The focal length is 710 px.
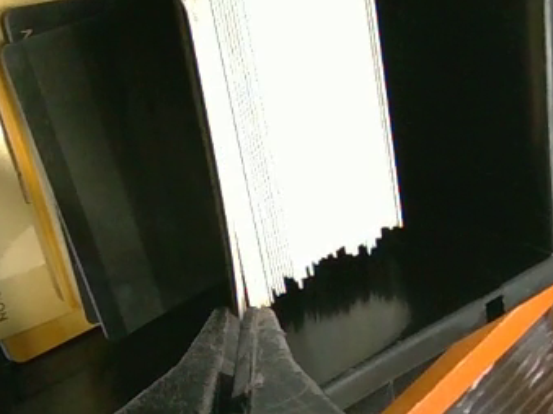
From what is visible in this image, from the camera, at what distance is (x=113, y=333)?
19.7 centimetres

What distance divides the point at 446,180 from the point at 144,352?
0.111 m

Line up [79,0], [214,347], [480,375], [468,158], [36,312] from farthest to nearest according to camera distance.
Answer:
[480,375] → [468,158] → [36,312] → [79,0] → [214,347]

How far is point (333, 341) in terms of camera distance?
0.184 metres

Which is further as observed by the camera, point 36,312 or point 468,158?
point 468,158

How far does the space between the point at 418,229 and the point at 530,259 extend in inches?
1.41

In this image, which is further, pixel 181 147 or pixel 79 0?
pixel 181 147

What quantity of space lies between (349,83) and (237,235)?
51 millimetres

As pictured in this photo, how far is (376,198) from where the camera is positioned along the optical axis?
204 millimetres

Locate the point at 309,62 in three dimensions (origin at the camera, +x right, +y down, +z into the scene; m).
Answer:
(0.008, -0.036, 0.180)

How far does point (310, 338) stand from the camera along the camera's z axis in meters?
0.187

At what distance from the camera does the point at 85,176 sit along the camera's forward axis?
0.186 metres

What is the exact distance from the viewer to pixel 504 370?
0.316 meters

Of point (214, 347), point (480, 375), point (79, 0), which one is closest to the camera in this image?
point (214, 347)

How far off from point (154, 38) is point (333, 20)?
48 millimetres

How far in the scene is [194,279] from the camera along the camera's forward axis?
0.211 m

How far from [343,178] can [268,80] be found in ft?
0.123

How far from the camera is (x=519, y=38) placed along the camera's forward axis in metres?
0.201

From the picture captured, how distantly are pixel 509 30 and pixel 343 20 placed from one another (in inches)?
2.06

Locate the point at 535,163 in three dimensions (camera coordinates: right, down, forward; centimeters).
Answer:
(7.6, -1.3, 20.8)

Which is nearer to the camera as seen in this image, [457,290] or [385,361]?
[385,361]

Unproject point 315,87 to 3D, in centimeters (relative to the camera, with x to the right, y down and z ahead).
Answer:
(1.0, -3.0, 18.2)

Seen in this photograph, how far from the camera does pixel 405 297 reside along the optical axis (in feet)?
0.655
